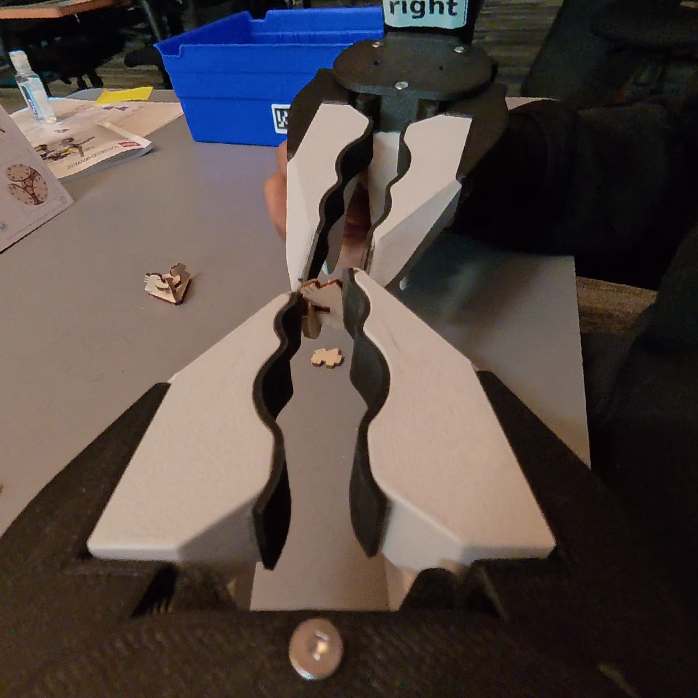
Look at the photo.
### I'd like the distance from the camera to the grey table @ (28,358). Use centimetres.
27.2

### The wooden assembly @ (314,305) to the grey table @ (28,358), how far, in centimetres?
22.7

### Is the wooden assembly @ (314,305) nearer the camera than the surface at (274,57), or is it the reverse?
wooden assembly @ (314,305)

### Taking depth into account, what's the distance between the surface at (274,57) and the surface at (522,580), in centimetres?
49.4

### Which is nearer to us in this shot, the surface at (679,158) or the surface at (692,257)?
surface at (692,257)

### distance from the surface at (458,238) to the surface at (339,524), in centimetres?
24.2

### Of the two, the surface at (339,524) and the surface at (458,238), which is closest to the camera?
surface at (339,524)

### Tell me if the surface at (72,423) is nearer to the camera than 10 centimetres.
Nope.

